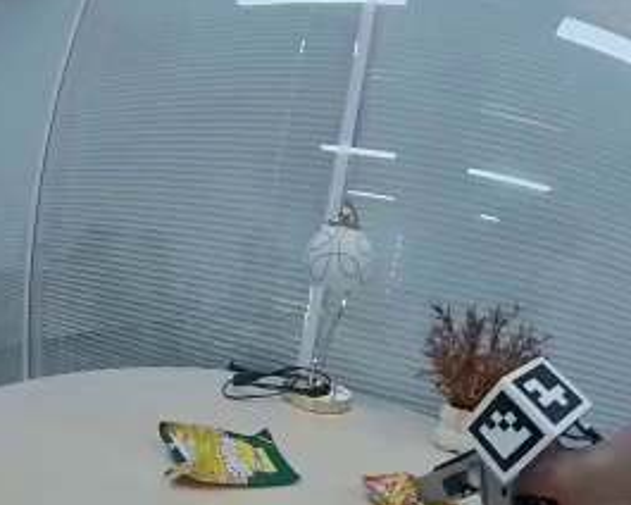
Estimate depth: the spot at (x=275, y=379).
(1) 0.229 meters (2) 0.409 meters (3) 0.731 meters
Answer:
(3)
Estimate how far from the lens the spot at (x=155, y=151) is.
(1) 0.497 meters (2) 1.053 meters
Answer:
(2)
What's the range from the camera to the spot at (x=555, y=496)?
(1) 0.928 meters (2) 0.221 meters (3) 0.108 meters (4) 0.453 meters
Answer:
(2)
